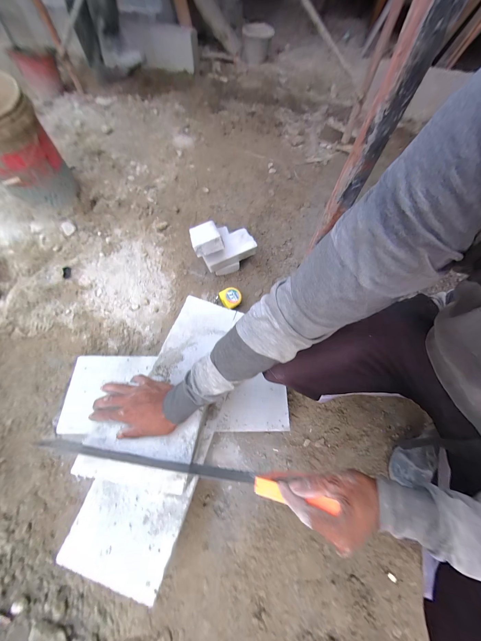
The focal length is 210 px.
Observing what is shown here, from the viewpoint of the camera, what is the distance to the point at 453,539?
227 millimetres

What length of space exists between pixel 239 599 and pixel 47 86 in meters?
2.757

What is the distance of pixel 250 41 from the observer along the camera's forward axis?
1.792 meters

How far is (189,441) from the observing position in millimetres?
384

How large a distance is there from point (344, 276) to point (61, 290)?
100.3 centimetres

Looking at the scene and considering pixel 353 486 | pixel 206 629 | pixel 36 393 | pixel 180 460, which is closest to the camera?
pixel 353 486

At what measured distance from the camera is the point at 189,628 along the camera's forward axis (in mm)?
461

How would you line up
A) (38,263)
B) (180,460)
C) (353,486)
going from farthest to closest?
1. (38,263)
2. (180,460)
3. (353,486)

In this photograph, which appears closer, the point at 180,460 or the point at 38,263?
the point at 180,460

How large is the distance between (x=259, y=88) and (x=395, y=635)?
104.04 inches

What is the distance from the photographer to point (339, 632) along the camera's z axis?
0.465 m

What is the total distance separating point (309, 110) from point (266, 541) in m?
2.211

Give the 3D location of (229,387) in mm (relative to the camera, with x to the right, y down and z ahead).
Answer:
(-17, 103, 320)

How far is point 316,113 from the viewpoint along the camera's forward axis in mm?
1366

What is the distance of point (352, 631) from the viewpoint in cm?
46.7

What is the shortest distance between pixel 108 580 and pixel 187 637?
0.872 ft

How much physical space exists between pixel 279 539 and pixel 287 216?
1.135 metres

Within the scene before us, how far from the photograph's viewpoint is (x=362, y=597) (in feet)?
1.587

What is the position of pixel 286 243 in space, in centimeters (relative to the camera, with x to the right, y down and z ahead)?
(20.0, -33.8, 91.3)

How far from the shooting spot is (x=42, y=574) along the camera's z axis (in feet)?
1.712

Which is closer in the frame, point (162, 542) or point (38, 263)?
point (162, 542)

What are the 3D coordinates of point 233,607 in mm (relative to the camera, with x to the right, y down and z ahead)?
(-15, 653, 475)
